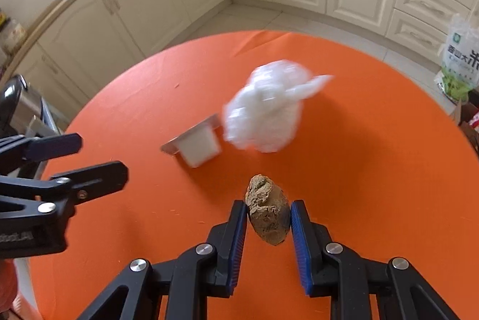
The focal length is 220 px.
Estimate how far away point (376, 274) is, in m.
0.07
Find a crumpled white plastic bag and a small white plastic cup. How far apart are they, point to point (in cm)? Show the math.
Crumpled white plastic bag: at (268, 107), depth ~ 12.5 cm
Small white plastic cup: at (200, 147), depth ~ 15.0 cm
Difference in the image plane ~ 5.3 cm
Depth difference = 15.0 - 12.5 = 2.5 cm
Straight-line distance = sqrt(difference in the image plane**2 + depth difference**2) = sqrt(5.3**2 + 2.5**2) = 5.9 cm
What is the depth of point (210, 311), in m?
0.12
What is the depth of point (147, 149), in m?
0.18
